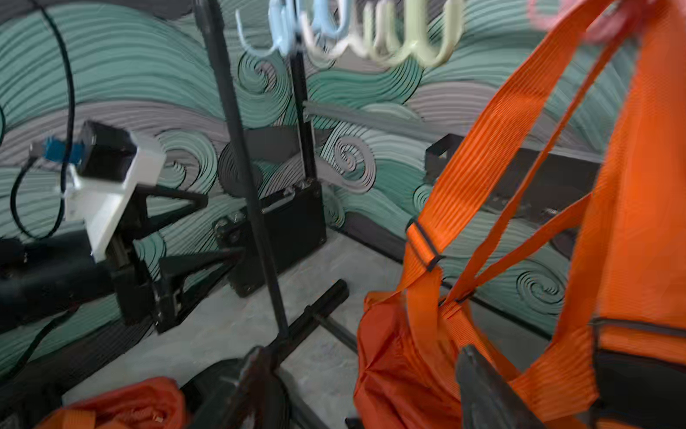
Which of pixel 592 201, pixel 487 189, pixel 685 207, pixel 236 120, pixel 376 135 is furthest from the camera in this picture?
pixel 376 135

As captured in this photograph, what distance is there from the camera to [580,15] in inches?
5.19

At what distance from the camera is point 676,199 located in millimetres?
129

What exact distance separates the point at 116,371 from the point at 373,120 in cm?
78.1

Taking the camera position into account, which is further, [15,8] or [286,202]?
[286,202]

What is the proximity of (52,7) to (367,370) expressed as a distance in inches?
27.76

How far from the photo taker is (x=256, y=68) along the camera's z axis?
775 millimetres

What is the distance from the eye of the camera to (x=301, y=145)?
97.6 cm

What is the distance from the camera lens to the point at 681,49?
0.121 m

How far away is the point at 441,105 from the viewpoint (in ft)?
2.061

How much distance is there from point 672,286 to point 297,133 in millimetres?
914

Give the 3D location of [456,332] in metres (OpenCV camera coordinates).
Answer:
(0.131, 0.125, 0.341)

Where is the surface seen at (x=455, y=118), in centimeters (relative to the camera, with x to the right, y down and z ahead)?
(24.8, -19.8, 62.0)

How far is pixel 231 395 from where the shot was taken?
0.257 feet

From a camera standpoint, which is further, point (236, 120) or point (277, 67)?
point (277, 67)

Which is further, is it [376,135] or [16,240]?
[376,135]

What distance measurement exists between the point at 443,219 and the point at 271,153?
75.5cm

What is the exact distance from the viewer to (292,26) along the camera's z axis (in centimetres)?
26.7

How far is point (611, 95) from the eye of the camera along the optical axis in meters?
0.438

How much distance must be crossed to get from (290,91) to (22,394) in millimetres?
852

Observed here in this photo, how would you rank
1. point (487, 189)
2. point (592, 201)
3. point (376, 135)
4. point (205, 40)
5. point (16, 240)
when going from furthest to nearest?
1. point (376, 135)
2. point (205, 40)
3. point (16, 240)
4. point (487, 189)
5. point (592, 201)

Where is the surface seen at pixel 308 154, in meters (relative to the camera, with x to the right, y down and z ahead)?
(-0.115, -0.192, 0.987)

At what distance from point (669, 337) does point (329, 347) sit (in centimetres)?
61.1
